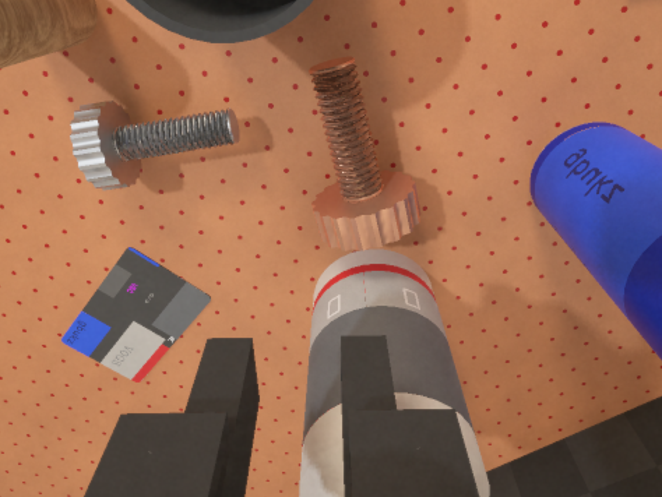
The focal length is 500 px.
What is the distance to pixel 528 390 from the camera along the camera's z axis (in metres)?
0.32

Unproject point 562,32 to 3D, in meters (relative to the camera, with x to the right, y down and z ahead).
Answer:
(0.100, -0.094, 0.213)

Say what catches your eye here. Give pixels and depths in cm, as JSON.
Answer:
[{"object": "card", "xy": [136, 316], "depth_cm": 29.2}, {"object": "bolt", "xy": [362, 190], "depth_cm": 21.7}, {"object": "bottle", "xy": [416, 362], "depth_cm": 19.6}]

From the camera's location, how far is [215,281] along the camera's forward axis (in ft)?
0.92

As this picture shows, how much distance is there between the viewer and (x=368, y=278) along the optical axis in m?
0.24

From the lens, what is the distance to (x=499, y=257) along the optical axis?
10.63 inches

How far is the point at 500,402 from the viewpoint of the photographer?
0.32 meters

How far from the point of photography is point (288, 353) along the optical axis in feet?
1.00

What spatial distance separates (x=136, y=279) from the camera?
0.28m

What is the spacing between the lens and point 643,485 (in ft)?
1.36

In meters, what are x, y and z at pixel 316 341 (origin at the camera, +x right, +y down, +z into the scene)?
(-0.007, 0.042, 0.231)
